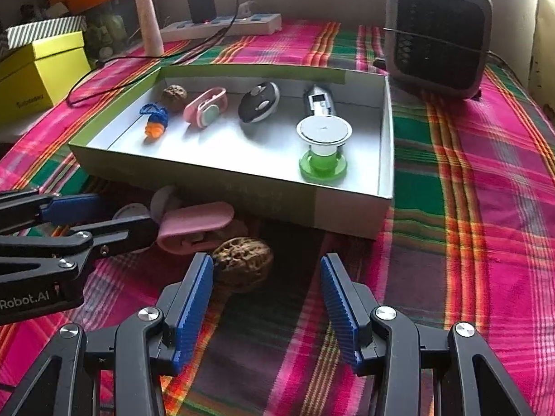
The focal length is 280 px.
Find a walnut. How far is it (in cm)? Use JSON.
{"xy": [244, 261], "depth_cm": 12.3}
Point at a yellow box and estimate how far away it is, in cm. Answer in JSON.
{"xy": [63, 59], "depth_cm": 37.8}
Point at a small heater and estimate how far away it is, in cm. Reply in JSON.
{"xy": [437, 16], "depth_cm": 19.4}
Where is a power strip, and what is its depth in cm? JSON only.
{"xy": [261, 24], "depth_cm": 42.3}
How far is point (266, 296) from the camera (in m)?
0.14
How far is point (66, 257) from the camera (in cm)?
9.6
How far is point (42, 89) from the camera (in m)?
0.35
